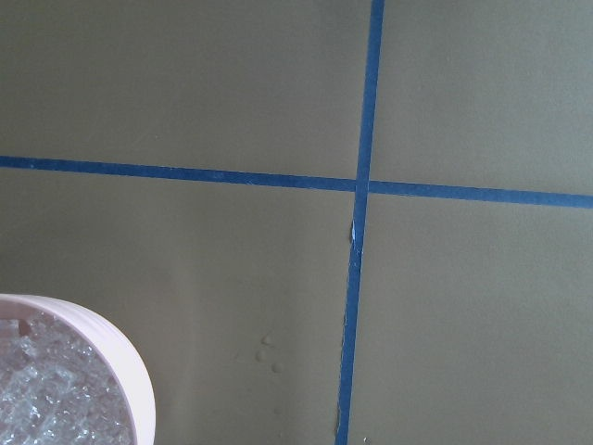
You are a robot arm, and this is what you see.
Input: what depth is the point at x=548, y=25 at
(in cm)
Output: around 33.5 cm
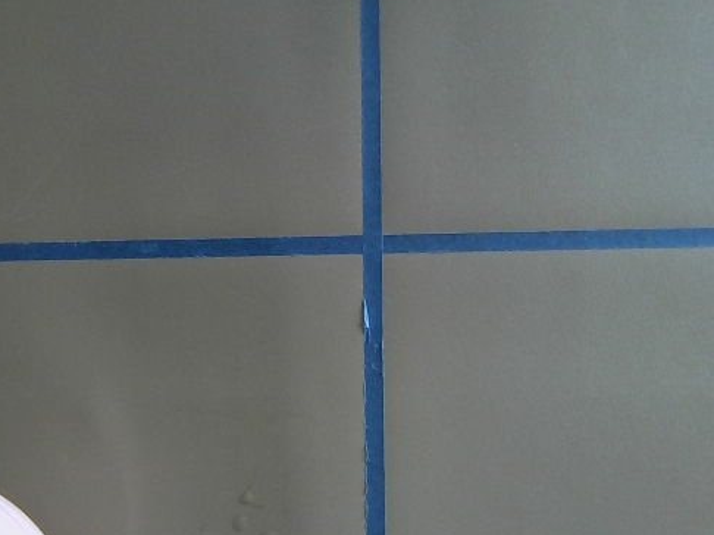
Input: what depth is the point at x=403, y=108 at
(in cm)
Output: around 36.4 cm
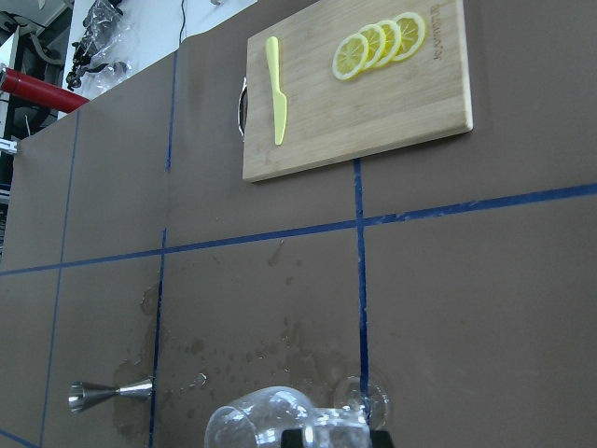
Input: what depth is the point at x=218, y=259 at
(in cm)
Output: around 67.2 cm
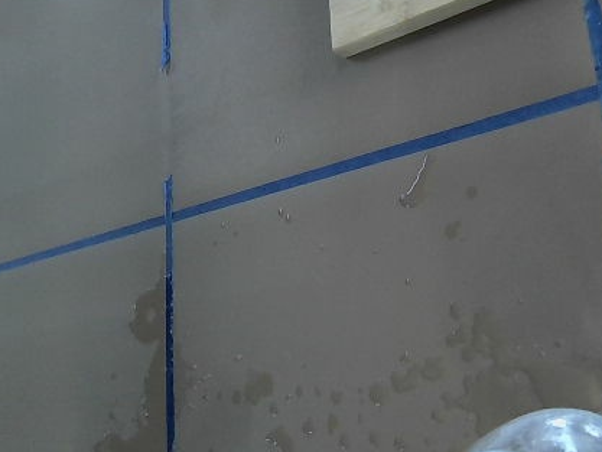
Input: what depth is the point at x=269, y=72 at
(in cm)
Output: around 57.2 cm
